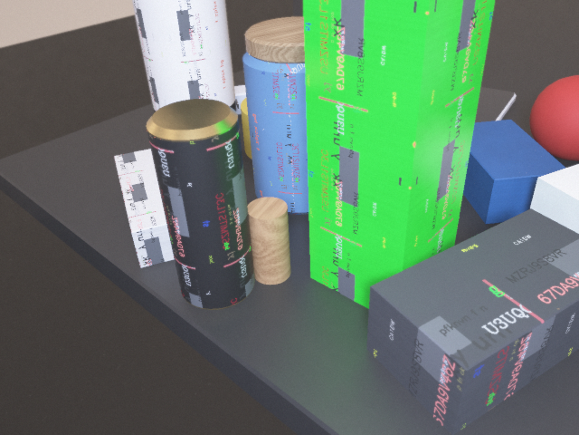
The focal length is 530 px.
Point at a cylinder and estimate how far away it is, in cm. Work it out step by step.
Pixel: (270, 239)
Edges: (266, 197), (272, 283)
Size in the image = sqrt((272 - 266)**2 + (283 - 197)**2) = 86 px
Actual size ~ 6.3 cm
Depth = focal length * actual size / size in the image = 530 * 6.3 / 86 = 38.8 cm
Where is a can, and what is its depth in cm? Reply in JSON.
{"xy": [204, 199], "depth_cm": 30.8}
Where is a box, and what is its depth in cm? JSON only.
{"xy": [504, 170], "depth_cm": 41.7}
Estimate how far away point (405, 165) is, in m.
0.28
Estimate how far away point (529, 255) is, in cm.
31.4
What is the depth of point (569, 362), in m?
0.31
